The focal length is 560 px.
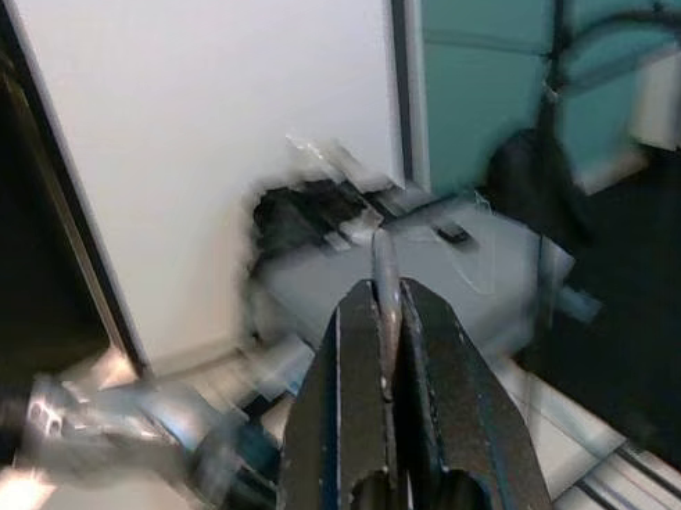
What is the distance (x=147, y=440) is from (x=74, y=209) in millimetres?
902

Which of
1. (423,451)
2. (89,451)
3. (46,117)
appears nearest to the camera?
(423,451)

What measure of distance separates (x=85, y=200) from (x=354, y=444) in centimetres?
120.4

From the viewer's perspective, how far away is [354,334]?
8.2 cm

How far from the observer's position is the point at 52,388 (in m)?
0.39

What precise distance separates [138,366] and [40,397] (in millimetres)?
1033

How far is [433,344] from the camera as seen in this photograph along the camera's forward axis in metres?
0.08

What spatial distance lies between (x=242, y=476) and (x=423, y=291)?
327 mm

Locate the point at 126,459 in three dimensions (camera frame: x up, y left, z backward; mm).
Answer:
(-134, 141, -379)

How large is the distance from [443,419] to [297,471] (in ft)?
0.06

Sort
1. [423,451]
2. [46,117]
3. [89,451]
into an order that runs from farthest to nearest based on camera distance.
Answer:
1. [46,117]
2. [89,451]
3. [423,451]

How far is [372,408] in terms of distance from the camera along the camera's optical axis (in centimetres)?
7.1

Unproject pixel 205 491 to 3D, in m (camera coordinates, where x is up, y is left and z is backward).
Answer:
(-0.153, 0.087, -0.376)

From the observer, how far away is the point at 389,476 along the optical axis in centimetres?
6.6

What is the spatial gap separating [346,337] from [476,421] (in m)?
0.02

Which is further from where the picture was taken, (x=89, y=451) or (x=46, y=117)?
(x=46, y=117)

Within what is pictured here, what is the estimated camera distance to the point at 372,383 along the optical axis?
7.5 cm

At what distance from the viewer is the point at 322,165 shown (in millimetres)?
1268

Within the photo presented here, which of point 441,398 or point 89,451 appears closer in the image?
point 441,398

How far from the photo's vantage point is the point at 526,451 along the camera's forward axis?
0.231 feet

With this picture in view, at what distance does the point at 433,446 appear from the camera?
6.8 cm

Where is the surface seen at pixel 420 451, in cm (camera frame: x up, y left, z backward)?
(-2.4, -1.0, -7.0)

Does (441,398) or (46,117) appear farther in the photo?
(46,117)
